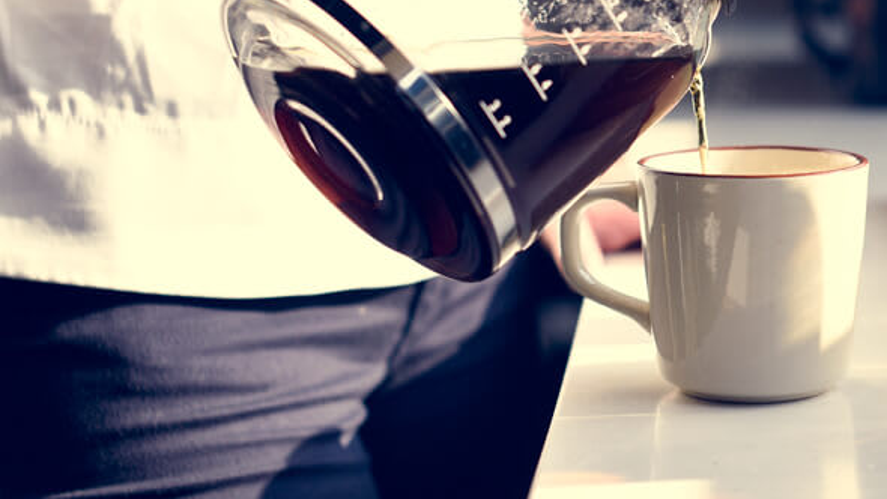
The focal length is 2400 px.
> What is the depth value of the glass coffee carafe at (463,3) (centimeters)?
Somewhere near 87.3 cm.
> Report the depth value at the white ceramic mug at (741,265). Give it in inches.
The white ceramic mug at (741,265) sits about 37.1 in away.
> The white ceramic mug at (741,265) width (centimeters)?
Maybe 11.9 cm.
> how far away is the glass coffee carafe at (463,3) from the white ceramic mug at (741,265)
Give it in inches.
About 6.2 in, straight-line.
